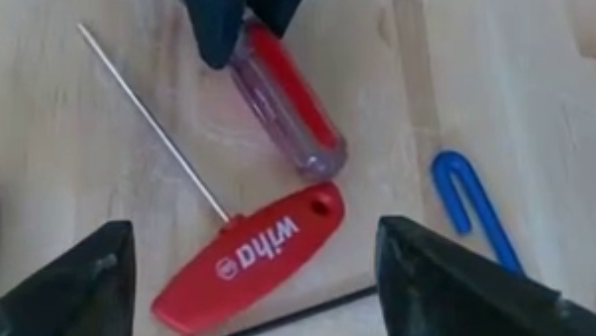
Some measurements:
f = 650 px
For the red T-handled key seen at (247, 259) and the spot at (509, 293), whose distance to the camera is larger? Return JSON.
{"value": "red T-handled key seen at (247, 259)"}
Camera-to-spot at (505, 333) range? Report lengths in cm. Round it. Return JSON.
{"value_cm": 8}
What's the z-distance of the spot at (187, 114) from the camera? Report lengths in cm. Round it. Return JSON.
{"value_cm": 24}
